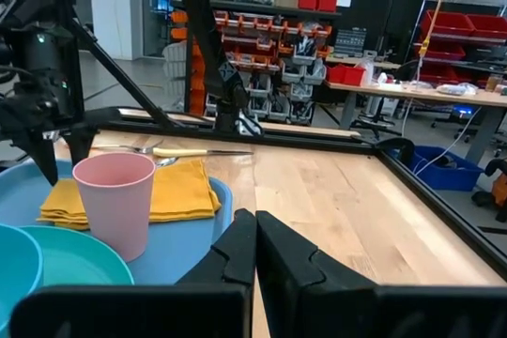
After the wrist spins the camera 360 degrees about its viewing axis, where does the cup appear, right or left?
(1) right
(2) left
(2) left

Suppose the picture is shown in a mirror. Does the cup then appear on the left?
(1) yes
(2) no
(2) no

